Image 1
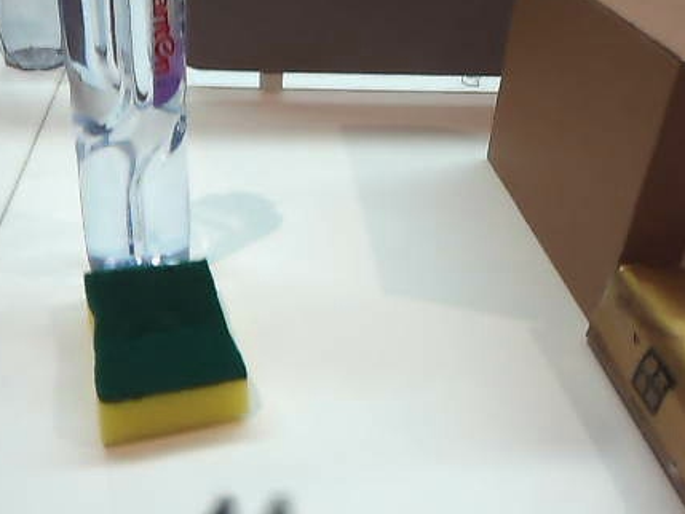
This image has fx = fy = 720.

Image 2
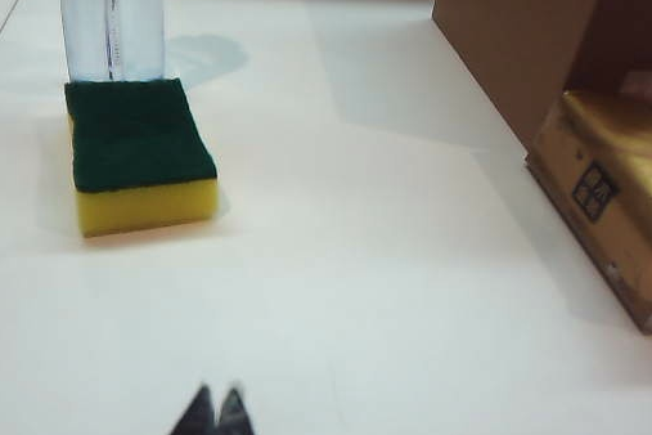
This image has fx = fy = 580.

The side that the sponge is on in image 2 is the left.
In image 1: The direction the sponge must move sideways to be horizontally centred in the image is right.
